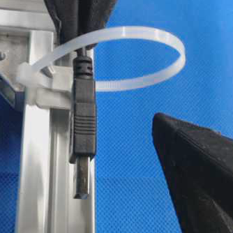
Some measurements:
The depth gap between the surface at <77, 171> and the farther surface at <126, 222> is 5.8 cm.
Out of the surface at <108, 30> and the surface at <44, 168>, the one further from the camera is the surface at <44, 168>.
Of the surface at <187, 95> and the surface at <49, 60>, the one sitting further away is the surface at <187, 95>.
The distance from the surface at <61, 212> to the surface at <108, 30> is 7.3 cm.
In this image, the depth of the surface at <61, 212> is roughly 17.4 cm.
